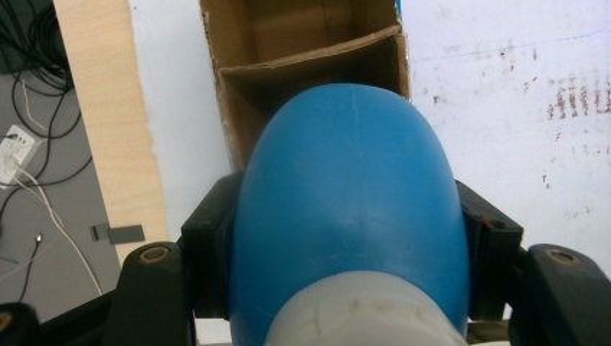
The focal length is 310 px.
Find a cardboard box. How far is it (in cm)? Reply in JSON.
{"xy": [291, 46], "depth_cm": 31.6}
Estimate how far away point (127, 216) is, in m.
0.387
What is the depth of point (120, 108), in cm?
36.0
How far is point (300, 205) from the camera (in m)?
0.071
